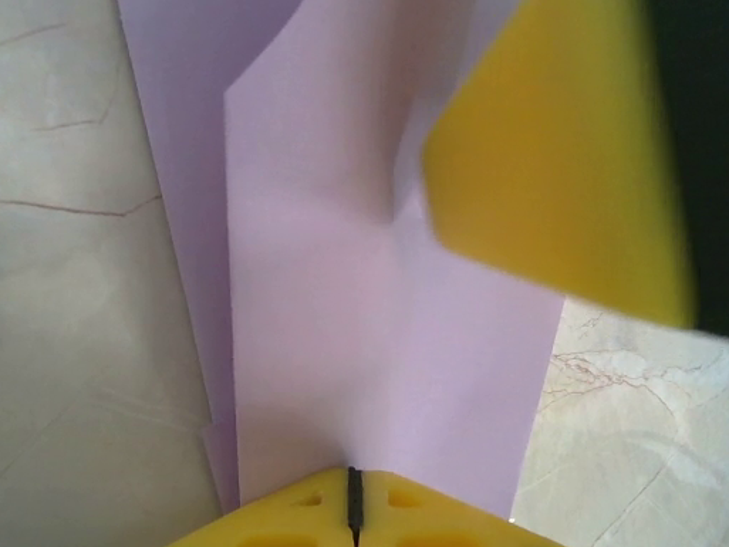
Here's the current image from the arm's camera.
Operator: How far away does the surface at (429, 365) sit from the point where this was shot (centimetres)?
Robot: roughly 10.5 cm
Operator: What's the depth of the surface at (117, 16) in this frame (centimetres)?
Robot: roughly 7.3 cm
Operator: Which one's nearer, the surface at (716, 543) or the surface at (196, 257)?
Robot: the surface at (196, 257)
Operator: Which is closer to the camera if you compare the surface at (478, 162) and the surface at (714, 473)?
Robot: the surface at (478, 162)
